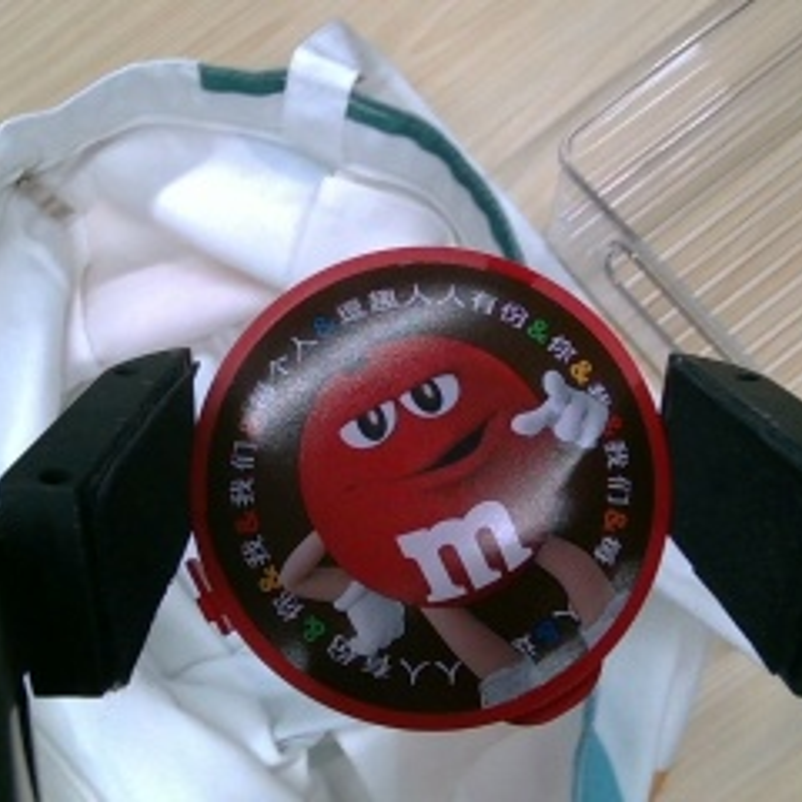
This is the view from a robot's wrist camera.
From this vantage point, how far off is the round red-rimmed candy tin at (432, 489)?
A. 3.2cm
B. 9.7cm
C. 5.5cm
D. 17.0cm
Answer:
B
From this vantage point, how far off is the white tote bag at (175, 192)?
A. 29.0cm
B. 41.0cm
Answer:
A
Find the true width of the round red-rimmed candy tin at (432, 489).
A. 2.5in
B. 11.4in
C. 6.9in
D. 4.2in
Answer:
A
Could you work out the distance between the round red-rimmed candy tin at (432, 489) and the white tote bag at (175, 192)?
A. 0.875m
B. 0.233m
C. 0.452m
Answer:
B
